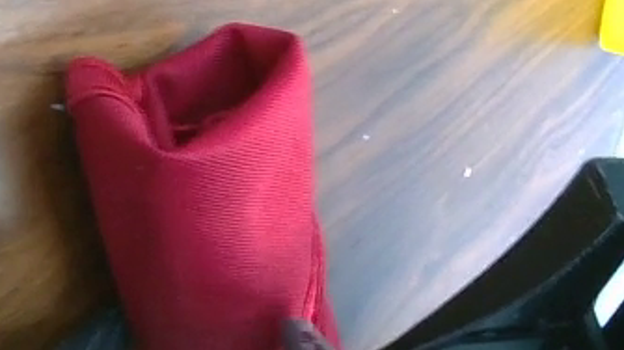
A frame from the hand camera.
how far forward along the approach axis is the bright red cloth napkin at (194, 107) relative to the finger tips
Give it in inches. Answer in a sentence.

In the gripper's forward direction, the gap from the tips to the bright red cloth napkin at (194, 107) measures 0.9 in.

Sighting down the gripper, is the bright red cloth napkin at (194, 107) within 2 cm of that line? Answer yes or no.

No

